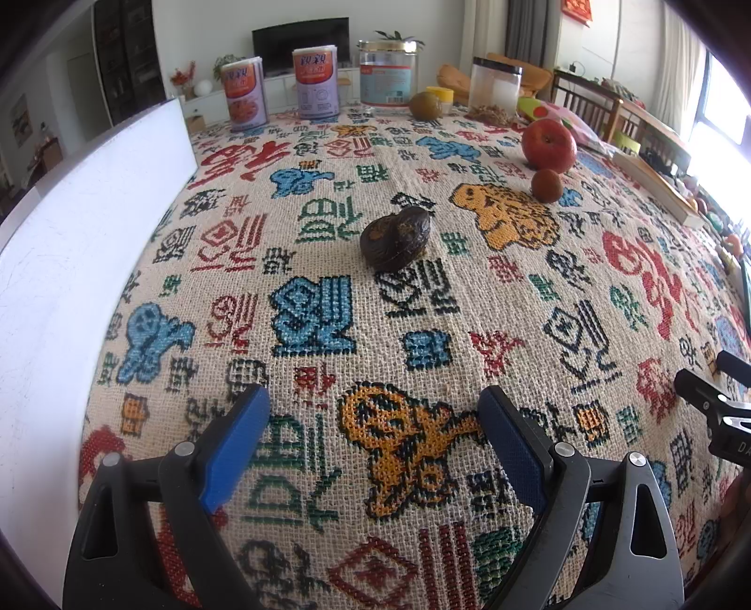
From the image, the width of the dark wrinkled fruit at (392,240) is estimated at 0.04 meters.
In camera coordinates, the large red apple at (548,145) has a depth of 0.23 meters.
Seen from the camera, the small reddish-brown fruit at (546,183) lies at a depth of 0.21 meters.
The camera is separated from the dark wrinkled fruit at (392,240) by 0.14 meters.
